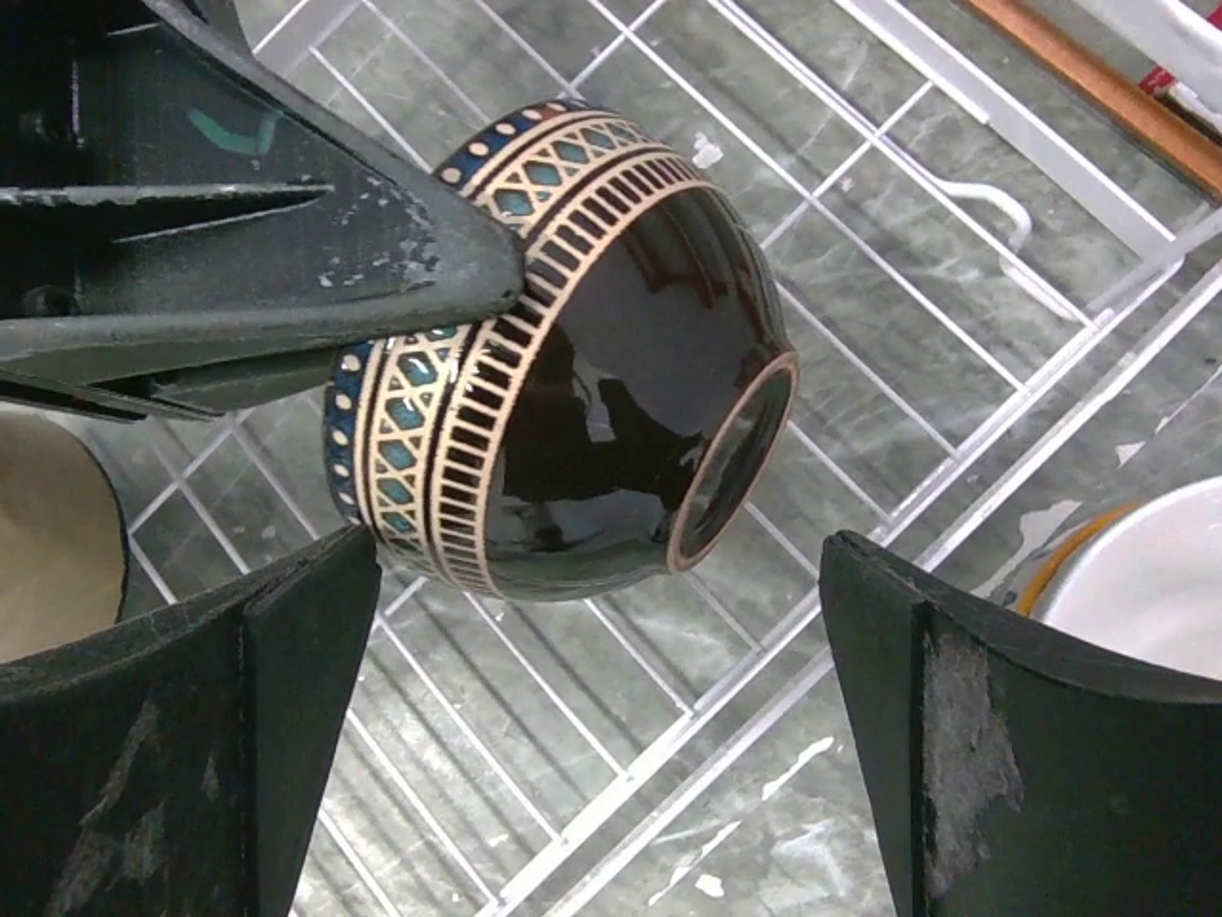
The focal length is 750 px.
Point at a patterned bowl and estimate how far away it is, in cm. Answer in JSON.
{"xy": [566, 447], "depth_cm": 12.7}
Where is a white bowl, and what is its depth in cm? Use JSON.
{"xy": [1138, 593], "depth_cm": 17.5}
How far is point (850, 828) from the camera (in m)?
0.24
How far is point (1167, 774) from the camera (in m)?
0.06
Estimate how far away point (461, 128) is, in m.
0.30
